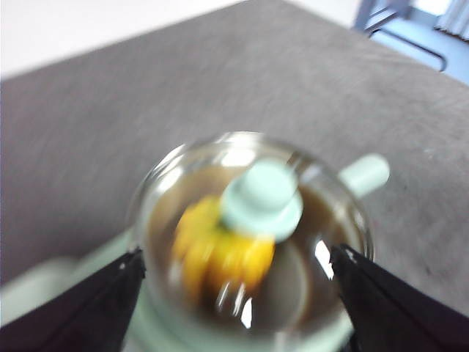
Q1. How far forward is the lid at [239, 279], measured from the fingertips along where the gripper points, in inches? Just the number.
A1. 2.4

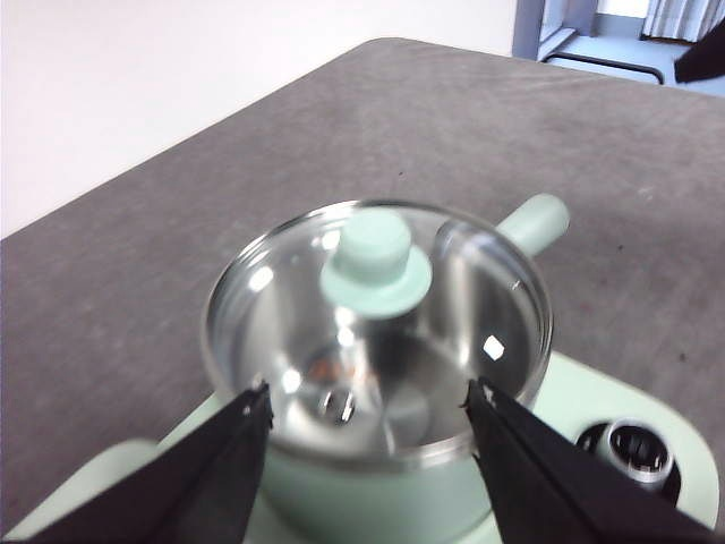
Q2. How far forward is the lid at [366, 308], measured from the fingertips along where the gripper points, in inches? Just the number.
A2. 3.6

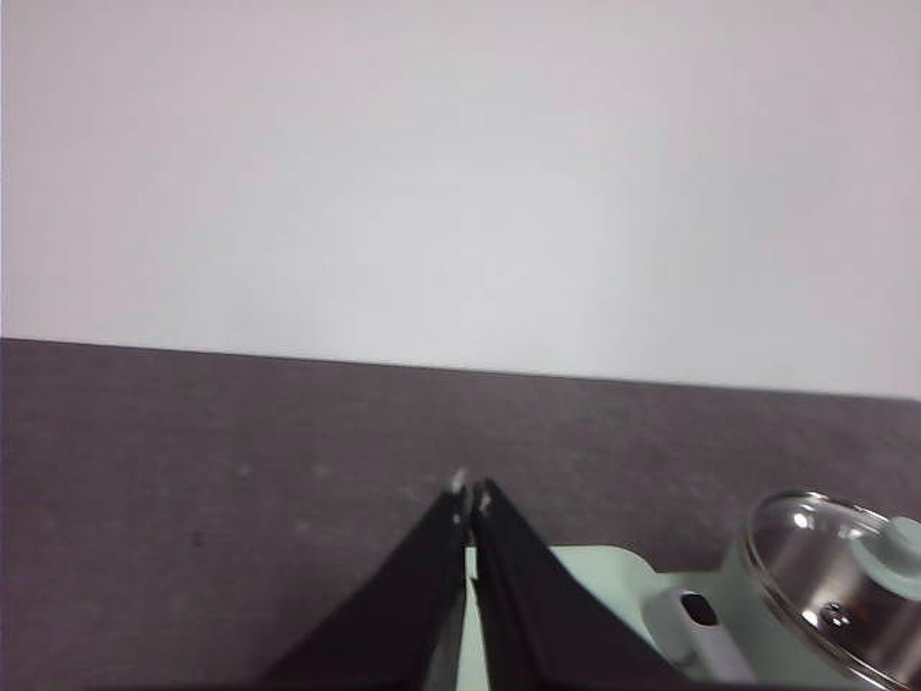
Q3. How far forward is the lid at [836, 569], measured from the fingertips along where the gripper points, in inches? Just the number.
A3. 10.4

